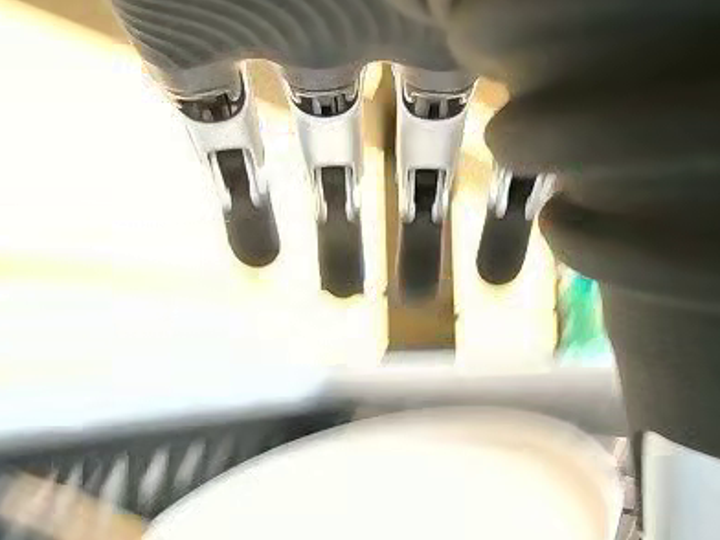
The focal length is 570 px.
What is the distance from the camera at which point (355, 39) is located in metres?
0.08

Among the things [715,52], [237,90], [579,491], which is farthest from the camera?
[579,491]

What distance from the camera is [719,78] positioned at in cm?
4.7

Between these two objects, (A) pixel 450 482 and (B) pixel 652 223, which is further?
(A) pixel 450 482

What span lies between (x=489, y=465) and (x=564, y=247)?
0.22 m

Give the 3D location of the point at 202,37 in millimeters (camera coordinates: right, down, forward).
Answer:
(-21, -31, 82)

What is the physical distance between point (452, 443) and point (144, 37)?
23.7cm

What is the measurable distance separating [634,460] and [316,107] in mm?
98

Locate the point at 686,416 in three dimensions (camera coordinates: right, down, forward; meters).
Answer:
(0.036, 0.016, 0.063)

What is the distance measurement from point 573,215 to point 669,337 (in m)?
0.02

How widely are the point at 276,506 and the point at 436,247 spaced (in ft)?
0.48

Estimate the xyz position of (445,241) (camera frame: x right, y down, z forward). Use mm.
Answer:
(26, -8, 175)

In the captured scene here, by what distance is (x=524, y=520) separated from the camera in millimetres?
221

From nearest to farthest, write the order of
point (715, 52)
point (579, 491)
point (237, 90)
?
1. point (715, 52)
2. point (237, 90)
3. point (579, 491)

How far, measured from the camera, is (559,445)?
0.27 metres

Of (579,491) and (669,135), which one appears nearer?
(669,135)

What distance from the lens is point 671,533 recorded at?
7.0 centimetres

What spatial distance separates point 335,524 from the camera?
9.01 inches

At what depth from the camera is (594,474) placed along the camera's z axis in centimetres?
24.0

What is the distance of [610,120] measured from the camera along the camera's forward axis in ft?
0.17

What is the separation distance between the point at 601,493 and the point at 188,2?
227 millimetres

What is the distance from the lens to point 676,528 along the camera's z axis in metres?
0.07

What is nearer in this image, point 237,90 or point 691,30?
point 691,30
